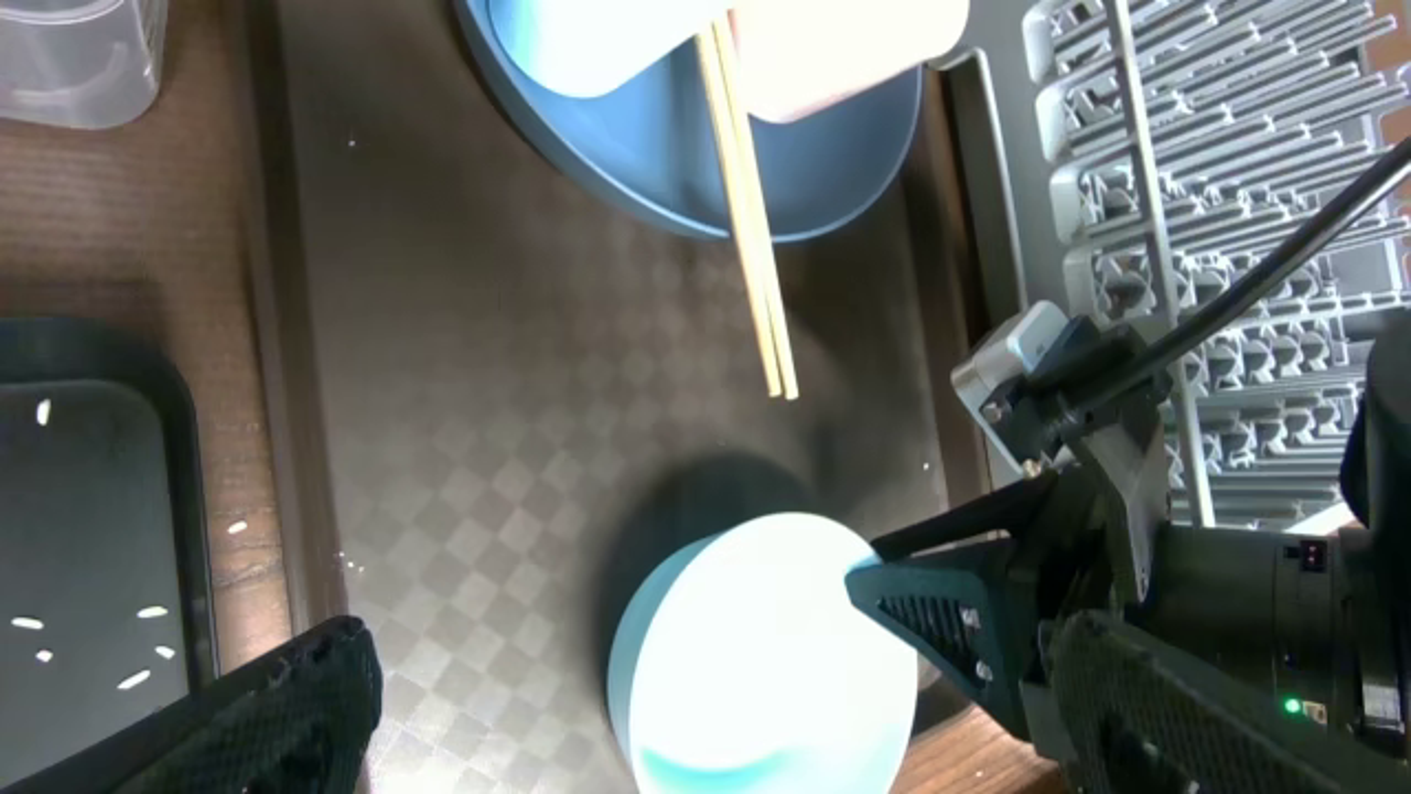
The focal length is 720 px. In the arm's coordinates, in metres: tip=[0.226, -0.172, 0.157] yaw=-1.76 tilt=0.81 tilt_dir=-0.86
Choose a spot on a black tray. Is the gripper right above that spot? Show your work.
Black tray: at (100, 466)
Spot straight below the gripper: (433, 561)
Offset right in the image ≈ -0.087 m
Offset up in the image ≈ 0.028 m
Image right, in the arm's axes = (cos(yaw), sin(yaw)) = (cos(-1.76), sin(-1.76)) = (-0.188, -0.982)
Image up, in the arm's axes = (-sin(yaw), cos(yaw)) = (0.982, -0.188)
Move = offset right × image right + offset up × image up = -0.087 × (-0.188, -0.982) + 0.028 × (0.982, -0.188) = (0.044, 0.080) m
Target = tip + move = (0.226, -0.172) + (0.044, 0.080) = (0.270, -0.092) m
Length of the move = √(0.044² + 0.080²) = 0.091 m
Lined up (within 0.02 m)? 0.091 ≥ 0.02, so no
